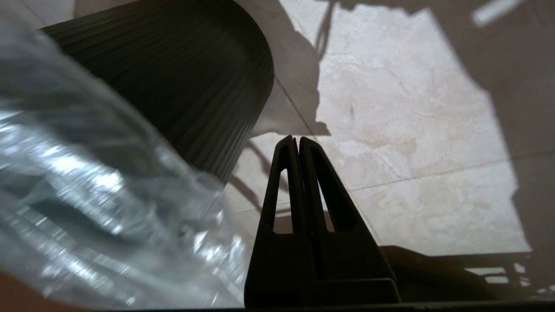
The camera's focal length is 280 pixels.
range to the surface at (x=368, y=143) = 42.1cm
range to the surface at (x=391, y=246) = 56.8cm
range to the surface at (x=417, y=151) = 40.6cm
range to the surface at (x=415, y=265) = 58.7cm
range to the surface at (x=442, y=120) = 36.4cm
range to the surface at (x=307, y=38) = 34.6cm
